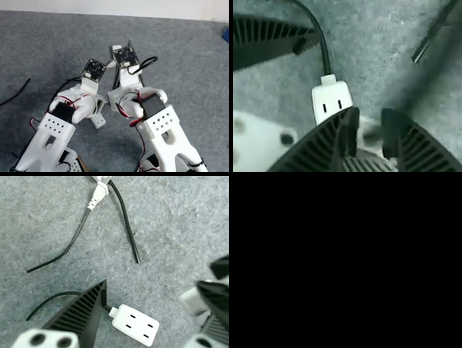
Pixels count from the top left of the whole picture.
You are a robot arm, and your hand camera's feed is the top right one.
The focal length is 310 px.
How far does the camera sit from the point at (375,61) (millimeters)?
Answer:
252 mm
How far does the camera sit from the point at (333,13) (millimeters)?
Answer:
261 mm
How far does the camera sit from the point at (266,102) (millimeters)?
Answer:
275 mm
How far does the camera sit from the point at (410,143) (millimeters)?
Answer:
106 mm
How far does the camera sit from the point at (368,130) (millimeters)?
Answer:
137 mm
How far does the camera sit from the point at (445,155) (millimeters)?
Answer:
96 mm
